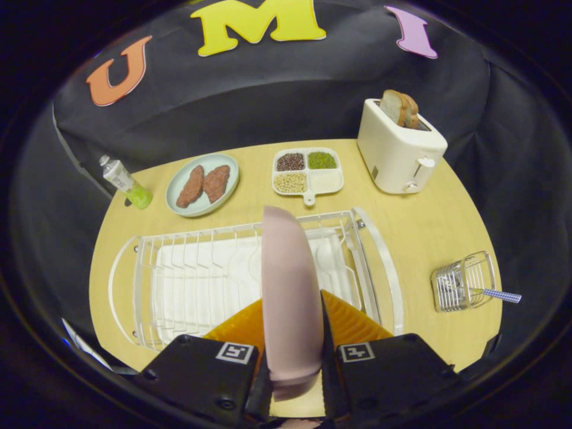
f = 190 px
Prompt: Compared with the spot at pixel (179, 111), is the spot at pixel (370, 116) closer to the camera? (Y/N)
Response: Y

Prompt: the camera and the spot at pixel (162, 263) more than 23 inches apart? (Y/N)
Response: N

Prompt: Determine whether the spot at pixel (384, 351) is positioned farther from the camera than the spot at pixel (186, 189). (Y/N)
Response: N

